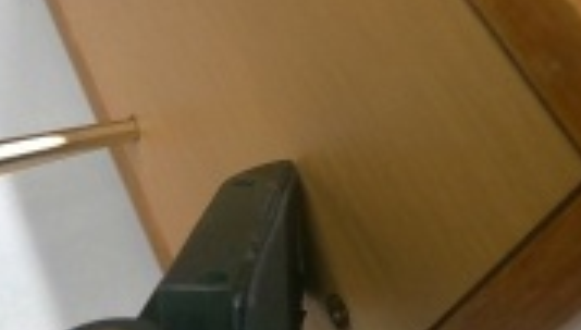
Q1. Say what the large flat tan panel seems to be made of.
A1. It seems to be made of wood or a wood-look material.

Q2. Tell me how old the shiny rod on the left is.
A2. Can't tell its age from the photo.

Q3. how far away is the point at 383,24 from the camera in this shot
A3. The distance from the camera to the point at 383,24 is 7.4 cm.

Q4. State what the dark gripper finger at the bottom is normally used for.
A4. It is normally used for grasping and holding objects.

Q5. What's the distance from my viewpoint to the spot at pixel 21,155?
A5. In camera coordinates, the spot at pixel 21,155 has a depth of 15.1 cm.

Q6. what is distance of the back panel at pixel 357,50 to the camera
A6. Looking through the camera, the back panel at pixel 357,50 is about 7.9 cm away.

